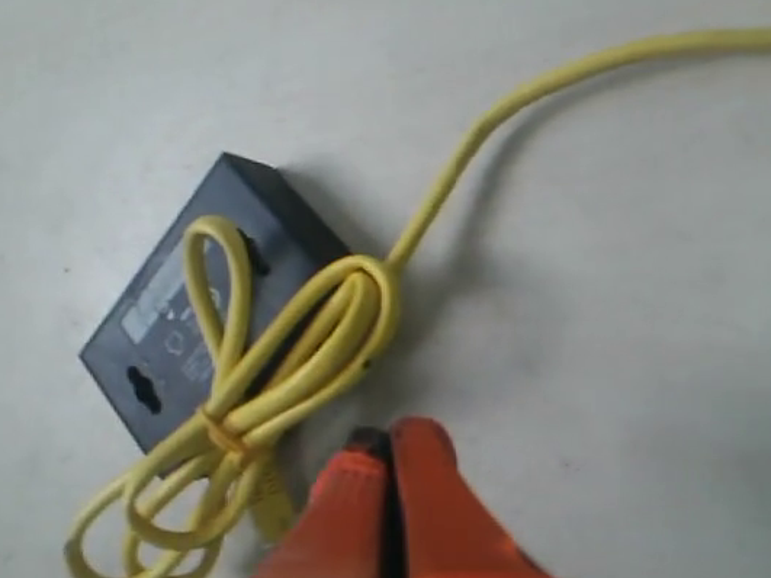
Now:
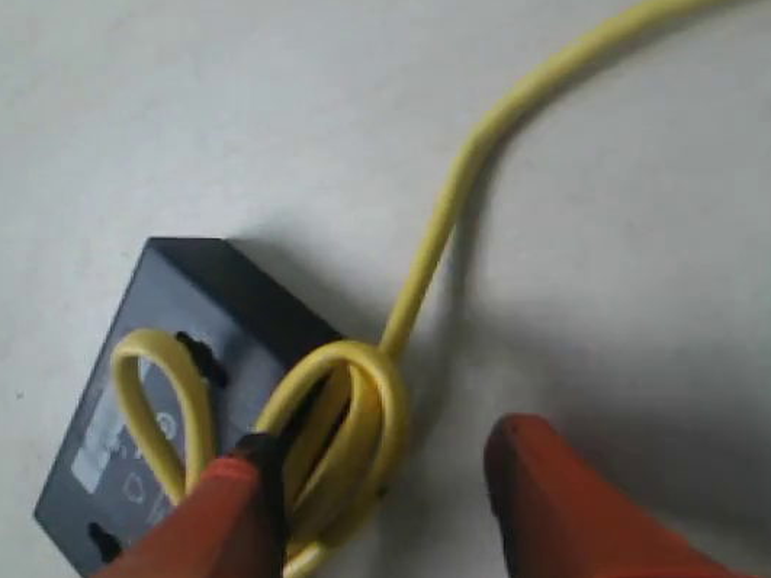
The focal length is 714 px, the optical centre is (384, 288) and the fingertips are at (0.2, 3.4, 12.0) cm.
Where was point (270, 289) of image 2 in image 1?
[306, 211]
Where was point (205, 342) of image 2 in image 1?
[255, 239]
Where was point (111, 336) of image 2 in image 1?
[179, 221]
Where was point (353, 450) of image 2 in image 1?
[352, 332]
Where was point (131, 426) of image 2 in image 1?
[192, 285]
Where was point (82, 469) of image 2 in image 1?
[131, 323]
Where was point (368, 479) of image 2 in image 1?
[358, 355]
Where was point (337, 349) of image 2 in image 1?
[356, 260]
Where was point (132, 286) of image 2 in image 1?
[203, 186]
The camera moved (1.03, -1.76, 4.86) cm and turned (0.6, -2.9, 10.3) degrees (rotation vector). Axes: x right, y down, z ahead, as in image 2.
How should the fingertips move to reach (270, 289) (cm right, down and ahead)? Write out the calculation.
Same point in image 1: (306, 211)
Lens distortion: small
Corrected for the turn = (306, 211) rotated by (-0.6, 2.9, -10.3) degrees = (331, 231)
Shift in x = 331 - 270 = 61 px
Pixels from centre = 331 - 384 = -53 px
Depth = (focal length × move right - pixels from centre × move ahead) / shift = (714 × 1.03 - (-53) × 4.86) / 61 = (735.42 - (-257.58)) / 61 = 993 / 61 = 16.3 cm
Right of the camera = (x - centre x) × depth / focal length = (270 - 384) × 16.3 / 714 = -2.6 cm
Down from the camera = (y - centre y) × depth / focal length = (289 - 288) × 16.3 / 714 = 0.0 cm
From the fingertips = (right, down, depth) - fingertips = (-2.6, 0.0, 16.3) - (0.2, 3.4, 12.0) = (-2.8, -3.4, 4.3) cm
Between the fingers? no
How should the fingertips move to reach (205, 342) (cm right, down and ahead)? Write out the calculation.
Same point in image 1: (255, 239)
Lens distortion: small
Corrected for the turn = (255, 239) rotated by (-0.6, 2.9, -10.3) degrees = (286, 267)
Shift in x = 286 - 205 = 81 px
Pixels from centre = 286 - 384 = -98 px
Depth = (focal length × move right - pixels from centre × move ahead) / shift = (714 × 1.03 - (-98) × 4.86) / 81 = (735.42 - (-476.28)) / 81 = 1211.7 / 81 = 15.0 cm
Right of the camera = (x - centre x) × depth / focal length = (205 - 384) × 15.0 / 714 = -3.8 cm
Down from the camera = (y - centre y) × depth / focal length = (342 - 288) × 15.0 / 714 = 1.1 cm
From the fingertips = (right, down, depth) - fingertips = (-3.8, 1.1, 15.0) - (0.2, 3.4, 12.0) = (-4.0, -2.3, 3.0) cm
Between the fingers? no
